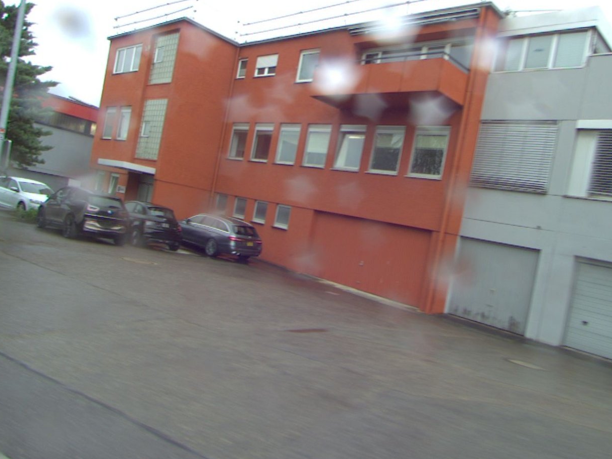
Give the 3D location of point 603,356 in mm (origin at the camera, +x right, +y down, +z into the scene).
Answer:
(7892, 3237, 12851)

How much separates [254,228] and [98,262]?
451 inches

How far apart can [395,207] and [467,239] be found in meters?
2.63

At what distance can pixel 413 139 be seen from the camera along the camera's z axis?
1674cm

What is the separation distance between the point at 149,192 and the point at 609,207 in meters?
19.3

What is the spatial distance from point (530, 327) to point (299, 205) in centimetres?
983

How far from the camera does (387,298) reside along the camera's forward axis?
1696 centimetres

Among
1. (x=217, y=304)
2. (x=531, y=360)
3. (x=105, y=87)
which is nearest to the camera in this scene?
(x=217, y=304)

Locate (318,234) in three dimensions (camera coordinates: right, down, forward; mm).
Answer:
(487, 193, 19612)

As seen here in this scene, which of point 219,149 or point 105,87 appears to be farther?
point 105,87

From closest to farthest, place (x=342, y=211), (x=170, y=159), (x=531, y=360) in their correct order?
(x=531, y=360) → (x=342, y=211) → (x=170, y=159)

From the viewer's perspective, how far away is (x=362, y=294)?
17381 millimetres

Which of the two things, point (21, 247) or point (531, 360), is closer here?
point (531, 360)

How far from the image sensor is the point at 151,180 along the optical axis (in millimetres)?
24264

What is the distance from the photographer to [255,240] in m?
19.4

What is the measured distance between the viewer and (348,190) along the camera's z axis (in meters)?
18.5

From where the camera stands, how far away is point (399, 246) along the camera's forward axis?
55.2 ft

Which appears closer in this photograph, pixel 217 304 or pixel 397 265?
pixel 217 304

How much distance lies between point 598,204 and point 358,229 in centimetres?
784

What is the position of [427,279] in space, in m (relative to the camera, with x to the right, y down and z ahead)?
(3.89, 1.53, 15.79)

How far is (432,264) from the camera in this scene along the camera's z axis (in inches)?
616

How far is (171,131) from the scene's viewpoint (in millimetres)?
22663

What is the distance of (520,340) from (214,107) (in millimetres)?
16949
